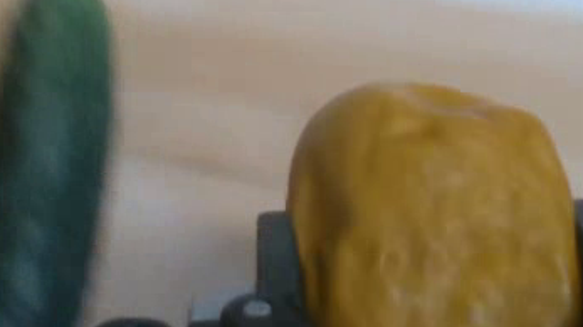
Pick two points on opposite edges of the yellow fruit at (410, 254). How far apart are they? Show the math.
Physical size ≈ 4.3 cm
Edges: (303, 266), (576, 238)
Size in the image = √((576 − 303)² + (266 − 238)²) = 274 px
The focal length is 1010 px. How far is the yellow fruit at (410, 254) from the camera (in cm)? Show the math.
Depth = focal length × physical size / size in the image = 1010 × 4.3 / 274 = 15.9 cm
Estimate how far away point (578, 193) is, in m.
0.311
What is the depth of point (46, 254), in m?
0.265
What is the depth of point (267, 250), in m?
0.164
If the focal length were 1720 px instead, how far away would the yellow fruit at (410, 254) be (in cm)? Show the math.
Depth = focal length × physical size / size in the image = 1720 × 4.3 / 274 = 27.0 cm
